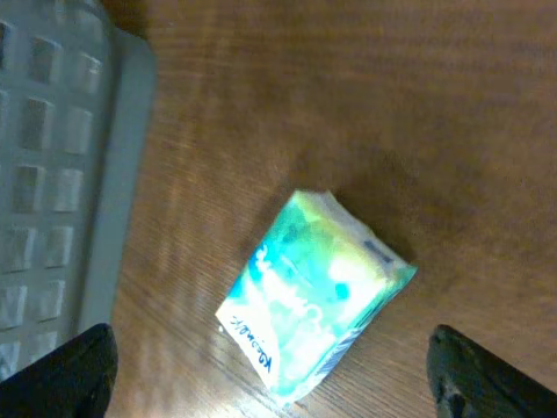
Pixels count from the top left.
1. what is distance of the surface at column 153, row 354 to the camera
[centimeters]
About 25.7 cm.
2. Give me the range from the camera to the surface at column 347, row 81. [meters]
It's roughly 0.176 m from the lens.
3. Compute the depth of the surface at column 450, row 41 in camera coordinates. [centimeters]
Depth: 14.8 cm.
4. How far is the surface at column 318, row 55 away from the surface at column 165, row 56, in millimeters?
135 mm
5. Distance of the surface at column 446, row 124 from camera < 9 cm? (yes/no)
no
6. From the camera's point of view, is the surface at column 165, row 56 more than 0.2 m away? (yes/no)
yes
